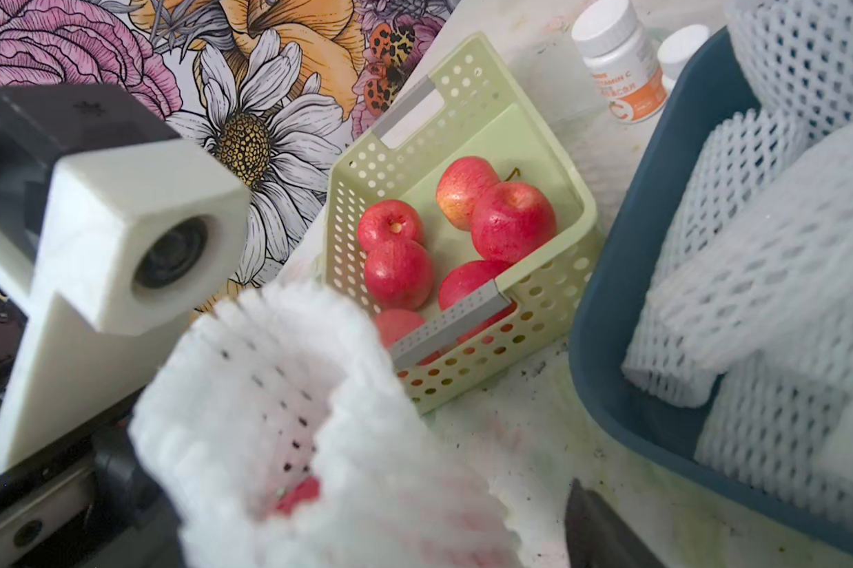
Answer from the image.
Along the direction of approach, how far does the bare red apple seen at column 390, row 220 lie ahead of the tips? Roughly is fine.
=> 0.33 m
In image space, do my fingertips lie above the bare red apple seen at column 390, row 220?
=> no
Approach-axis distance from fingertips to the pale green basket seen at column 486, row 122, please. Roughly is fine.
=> 0.43 m
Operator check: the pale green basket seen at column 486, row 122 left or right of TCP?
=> right
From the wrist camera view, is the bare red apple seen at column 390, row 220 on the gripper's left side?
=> yes
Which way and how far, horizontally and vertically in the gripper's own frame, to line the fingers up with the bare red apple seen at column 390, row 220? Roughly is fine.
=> left by 0.02 m, down by 0.08 m
